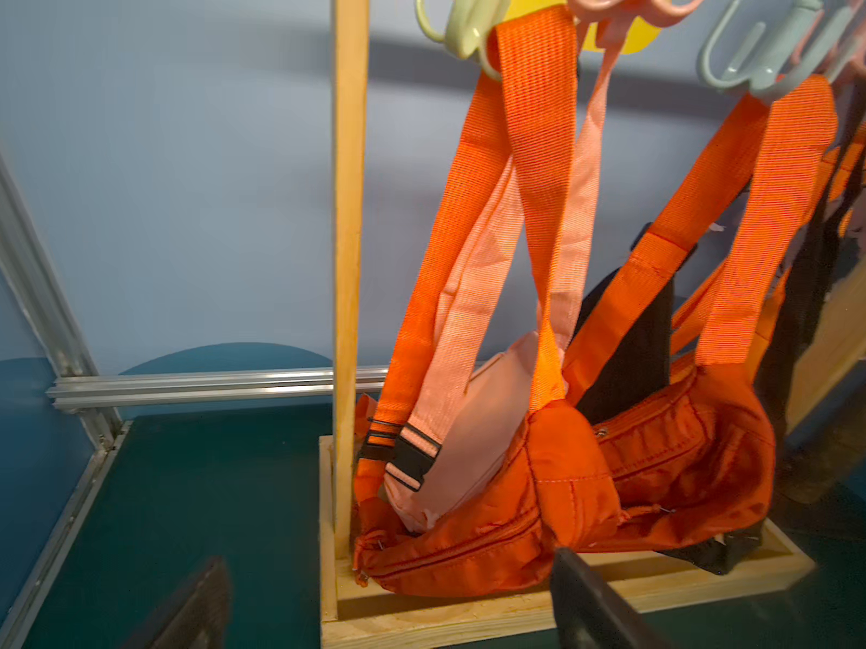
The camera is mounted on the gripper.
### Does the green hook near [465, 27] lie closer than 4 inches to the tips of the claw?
no

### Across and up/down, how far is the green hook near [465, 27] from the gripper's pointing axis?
1.5 inches to the right, then 5.6 inches up

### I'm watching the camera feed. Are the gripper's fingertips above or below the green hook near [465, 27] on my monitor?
below

